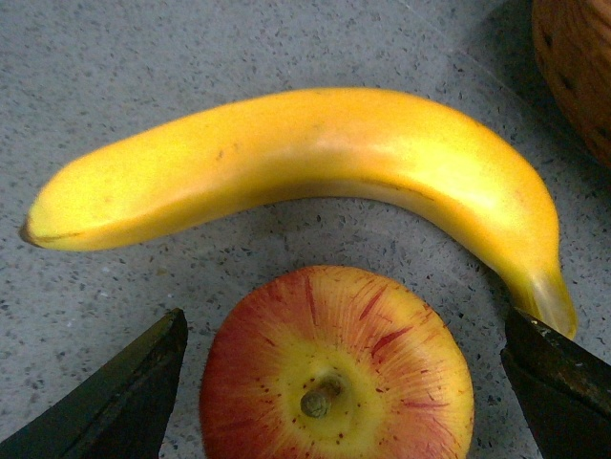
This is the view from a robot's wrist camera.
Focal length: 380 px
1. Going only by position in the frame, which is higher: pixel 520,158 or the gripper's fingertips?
pixel 520,158
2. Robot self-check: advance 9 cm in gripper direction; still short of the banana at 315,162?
no
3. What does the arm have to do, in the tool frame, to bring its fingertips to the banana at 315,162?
0.5 cm left; 2.8 cm up; 4.2 cm forward
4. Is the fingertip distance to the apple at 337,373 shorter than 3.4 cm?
yes
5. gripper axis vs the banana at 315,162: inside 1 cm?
no
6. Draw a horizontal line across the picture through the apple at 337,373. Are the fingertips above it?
yes
